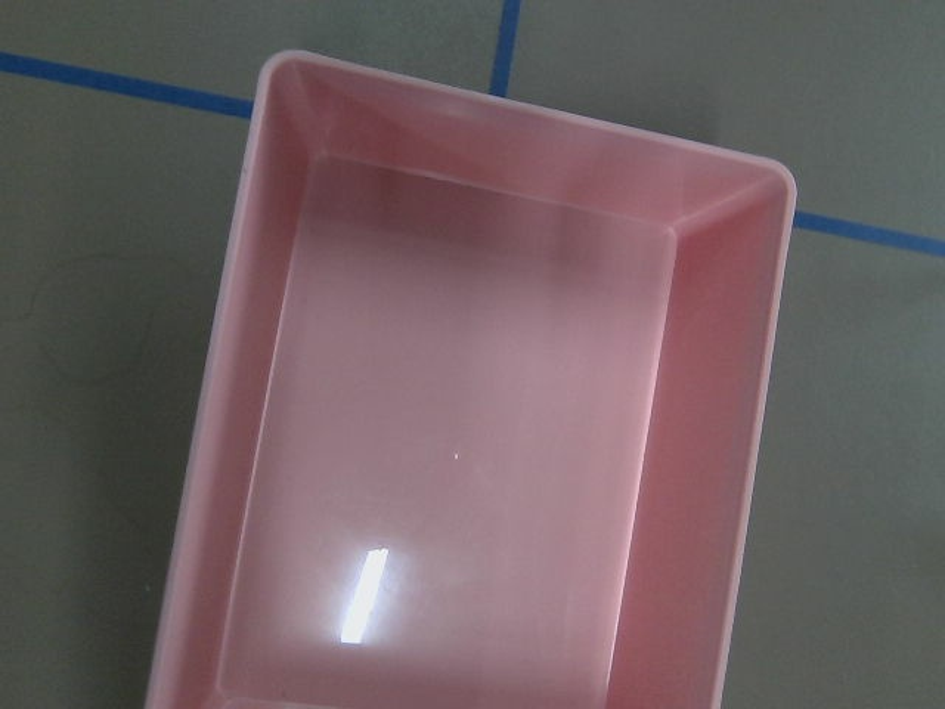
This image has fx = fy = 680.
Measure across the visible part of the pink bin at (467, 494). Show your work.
Real size ≈ 24.4 cm
Edge pixels: (206, 377), (752, 471)
Size in pixels = sqrt((752 - 206)^2 + (471 - 377)^2) = 554 px
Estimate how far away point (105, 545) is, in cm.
36.8
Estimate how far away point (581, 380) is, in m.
0.405
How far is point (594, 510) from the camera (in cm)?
40.4
